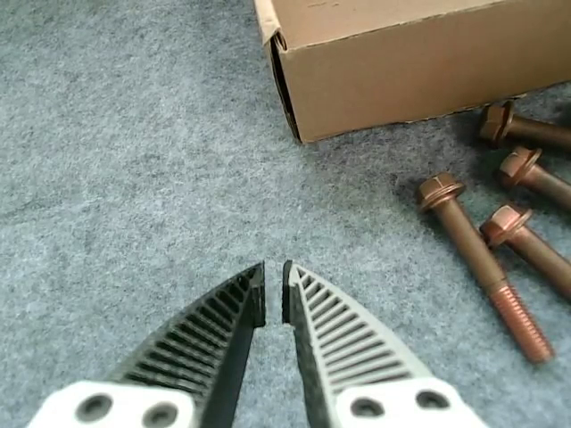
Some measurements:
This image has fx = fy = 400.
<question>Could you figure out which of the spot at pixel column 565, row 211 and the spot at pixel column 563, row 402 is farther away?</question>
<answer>The spot at pixel column 565, row 211.</answer>
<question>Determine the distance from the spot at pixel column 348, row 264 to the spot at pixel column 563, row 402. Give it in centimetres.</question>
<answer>Approximately 8.5 centimetres.</answer>
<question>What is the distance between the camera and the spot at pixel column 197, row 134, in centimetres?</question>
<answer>Approximately 20.1 centimetres.</answer>
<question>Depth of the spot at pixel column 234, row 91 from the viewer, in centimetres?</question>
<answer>Approximately 20.7 centimetres.</answer>
